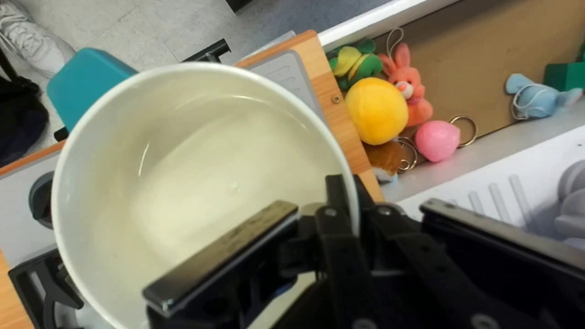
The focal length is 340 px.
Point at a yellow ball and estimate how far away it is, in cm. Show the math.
Pixel: (374, 99)
Endpoints: (364, 78), (391, 139)
Size in pixels = sqrt((391 - 364)^2 + (139 - 78)^2) = 67 px
Actual size: about 6.1 cm
Depth = focal length * actual size / size in pixels = 340 * 6.1 / 67 = 31.0 cm
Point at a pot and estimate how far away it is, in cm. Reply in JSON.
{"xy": [198, 144], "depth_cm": 18.0}
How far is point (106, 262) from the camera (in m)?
0.16
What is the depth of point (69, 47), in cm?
80.6
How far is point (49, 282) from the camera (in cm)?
26.6
